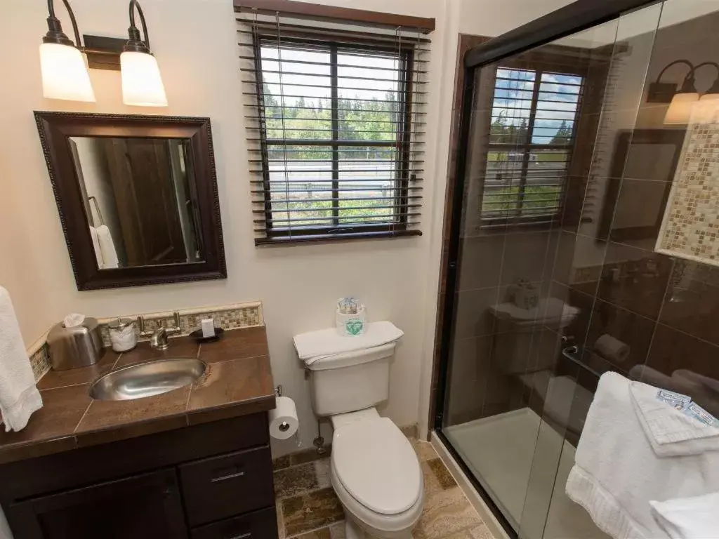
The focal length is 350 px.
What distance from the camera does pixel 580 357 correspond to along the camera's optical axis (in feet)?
5.08

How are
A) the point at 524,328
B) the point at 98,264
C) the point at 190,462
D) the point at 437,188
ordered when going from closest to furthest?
the point at 190,462, the point at 98,264, the point at 437,188, the point at 524,328

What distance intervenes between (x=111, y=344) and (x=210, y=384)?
55 cm

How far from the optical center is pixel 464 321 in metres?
1.94

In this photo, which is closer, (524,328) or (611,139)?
(611,139)

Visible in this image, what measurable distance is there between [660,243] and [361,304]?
1.25 metres

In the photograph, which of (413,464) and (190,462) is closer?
(190,462)

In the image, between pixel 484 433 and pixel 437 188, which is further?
pixel 484 433

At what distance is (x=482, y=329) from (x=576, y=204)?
0.81 meters

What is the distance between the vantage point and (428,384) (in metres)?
1.99

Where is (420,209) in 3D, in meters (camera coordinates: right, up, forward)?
(0.30, 0.29, 1.70)

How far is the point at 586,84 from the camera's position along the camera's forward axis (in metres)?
1.64

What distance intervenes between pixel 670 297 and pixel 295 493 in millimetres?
1905

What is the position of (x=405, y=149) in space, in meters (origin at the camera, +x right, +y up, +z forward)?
(0.21, 0.55, 1.60)

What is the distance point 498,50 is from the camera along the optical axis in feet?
4.45

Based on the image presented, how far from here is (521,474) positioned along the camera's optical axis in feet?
5.68

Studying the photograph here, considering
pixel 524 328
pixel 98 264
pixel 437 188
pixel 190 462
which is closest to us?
pixel 190 462

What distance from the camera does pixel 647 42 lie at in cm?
133

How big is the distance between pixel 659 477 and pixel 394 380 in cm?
121

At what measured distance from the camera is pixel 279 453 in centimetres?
190

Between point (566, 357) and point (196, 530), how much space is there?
1.64m

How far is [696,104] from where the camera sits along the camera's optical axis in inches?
48.5

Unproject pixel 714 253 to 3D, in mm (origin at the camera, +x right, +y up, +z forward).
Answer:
(1219, 54, 1199)
